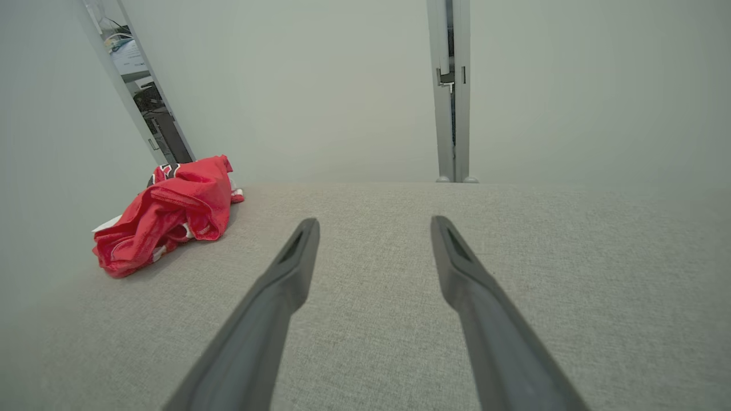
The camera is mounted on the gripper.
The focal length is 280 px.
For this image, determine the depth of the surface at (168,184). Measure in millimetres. ~381mm.
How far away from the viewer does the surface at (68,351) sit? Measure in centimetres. ~28.7cm.
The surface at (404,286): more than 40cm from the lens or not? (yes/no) No.
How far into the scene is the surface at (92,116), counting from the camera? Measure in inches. ~27.3in.
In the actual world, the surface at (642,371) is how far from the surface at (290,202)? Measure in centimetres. ~43.0cm.
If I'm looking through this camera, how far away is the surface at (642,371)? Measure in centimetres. ~16.8cm.
